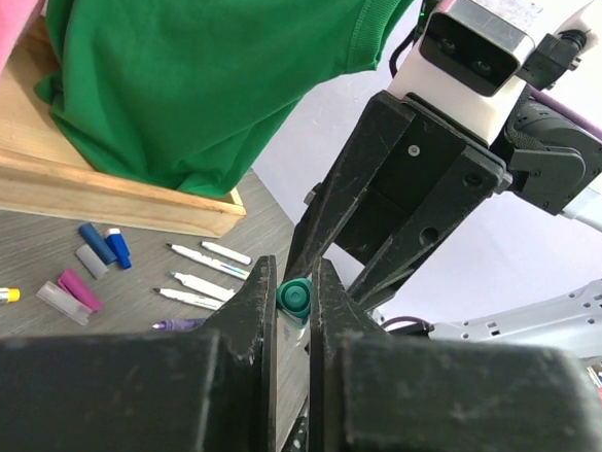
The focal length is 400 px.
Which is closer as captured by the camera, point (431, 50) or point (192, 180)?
point (431, 50)

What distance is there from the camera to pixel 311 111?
2.348ft

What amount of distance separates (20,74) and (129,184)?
181mm

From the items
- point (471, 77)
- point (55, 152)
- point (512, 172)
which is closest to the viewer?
point (471, 77)

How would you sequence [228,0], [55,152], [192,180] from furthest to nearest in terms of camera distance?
[192,180] > [55,152] > [228,0]

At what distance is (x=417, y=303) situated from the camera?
2.508ft

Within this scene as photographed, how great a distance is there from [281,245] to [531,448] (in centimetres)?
62.3

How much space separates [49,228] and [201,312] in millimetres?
165

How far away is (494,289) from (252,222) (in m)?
0.439

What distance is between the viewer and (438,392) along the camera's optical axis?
0.105 ft

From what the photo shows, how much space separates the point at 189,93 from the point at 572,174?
0.318 meters

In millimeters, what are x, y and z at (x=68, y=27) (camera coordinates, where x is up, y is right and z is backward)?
(182, -213, -360)

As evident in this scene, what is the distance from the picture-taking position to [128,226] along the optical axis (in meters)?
0.411

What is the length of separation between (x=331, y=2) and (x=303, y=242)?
203 mm

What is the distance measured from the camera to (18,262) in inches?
11.93

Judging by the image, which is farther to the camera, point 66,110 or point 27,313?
point 66,110

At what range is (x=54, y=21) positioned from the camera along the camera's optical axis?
37.3 cm

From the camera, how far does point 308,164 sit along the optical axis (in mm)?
740

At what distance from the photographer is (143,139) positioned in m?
0.427

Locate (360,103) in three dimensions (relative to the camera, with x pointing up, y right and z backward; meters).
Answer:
(0.209, 0.102, -0.685)

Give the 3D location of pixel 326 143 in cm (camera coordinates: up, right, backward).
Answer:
(14.8, 4.6, -72.1)

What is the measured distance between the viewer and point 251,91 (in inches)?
14.18

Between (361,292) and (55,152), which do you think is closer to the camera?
(361,292)
